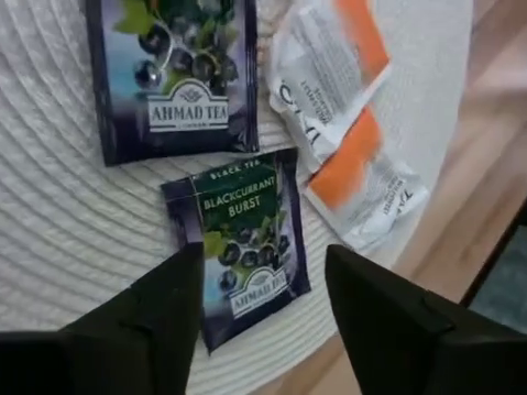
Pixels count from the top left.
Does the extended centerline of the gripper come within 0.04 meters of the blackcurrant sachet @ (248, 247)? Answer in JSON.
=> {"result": true}
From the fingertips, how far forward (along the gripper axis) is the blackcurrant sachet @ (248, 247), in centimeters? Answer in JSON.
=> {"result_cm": 4.7}
